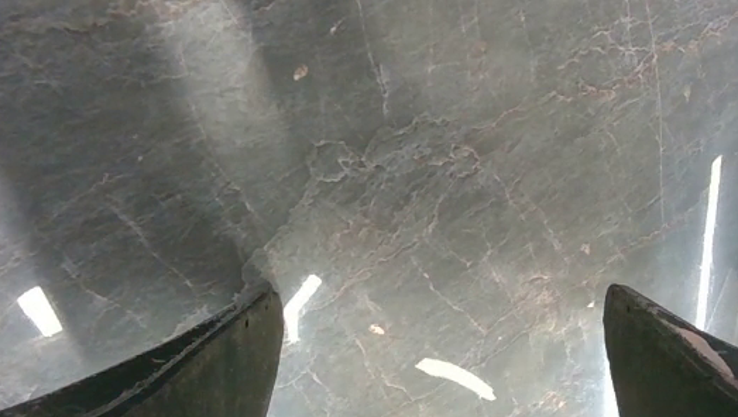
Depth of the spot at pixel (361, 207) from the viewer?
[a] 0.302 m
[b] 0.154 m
[b] 0.154 m
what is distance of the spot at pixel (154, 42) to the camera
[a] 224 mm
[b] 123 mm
[b] 123 mm
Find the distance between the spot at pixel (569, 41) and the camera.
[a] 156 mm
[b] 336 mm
[a] 156 mm
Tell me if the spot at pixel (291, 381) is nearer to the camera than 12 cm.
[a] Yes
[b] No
[b] No
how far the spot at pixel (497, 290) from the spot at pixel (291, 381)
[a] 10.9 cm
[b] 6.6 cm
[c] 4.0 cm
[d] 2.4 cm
[b] 6.6 cm
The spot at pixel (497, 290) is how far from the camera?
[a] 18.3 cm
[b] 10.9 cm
[a] 18.3 cm
